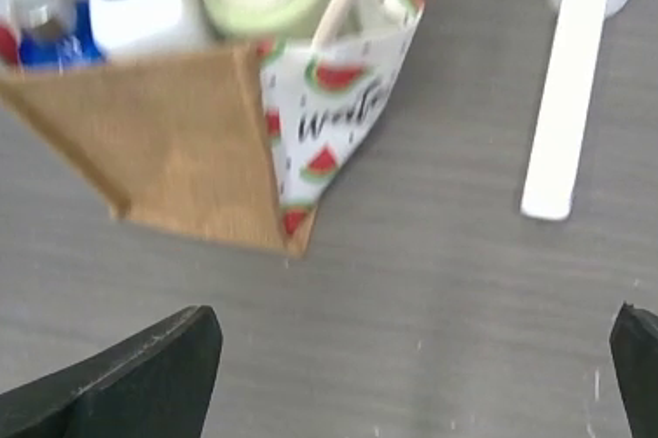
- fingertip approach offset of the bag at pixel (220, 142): 20.8 centimeters
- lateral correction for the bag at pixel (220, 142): Left by 11.2 centimeters
